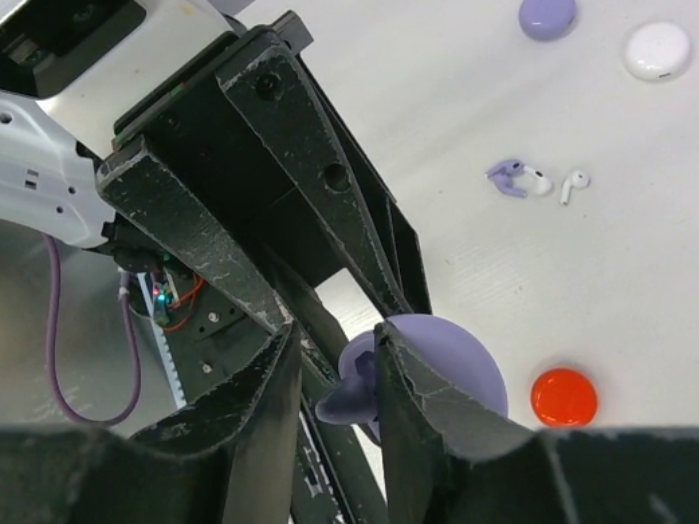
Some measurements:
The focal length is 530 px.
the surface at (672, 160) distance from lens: 0.434 m
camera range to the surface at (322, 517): 0.464 m
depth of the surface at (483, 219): 0.478 m
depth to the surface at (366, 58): 0.562 m
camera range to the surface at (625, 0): 0.478 m
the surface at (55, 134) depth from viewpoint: 0.368 m
